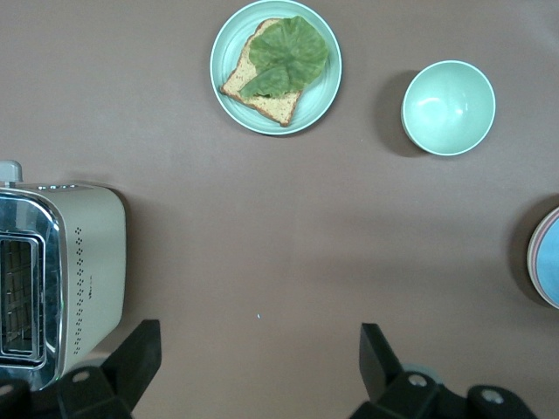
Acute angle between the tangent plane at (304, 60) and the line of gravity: 88 degrees
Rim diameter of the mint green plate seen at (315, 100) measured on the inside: 19.0 centimetres
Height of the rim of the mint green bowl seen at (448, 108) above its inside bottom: 4.2 centimetres
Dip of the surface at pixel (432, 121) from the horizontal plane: 4 degrees
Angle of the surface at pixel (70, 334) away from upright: 5 degrees
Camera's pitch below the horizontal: 84 degrees
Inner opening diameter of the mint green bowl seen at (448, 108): 12.3 centimetres
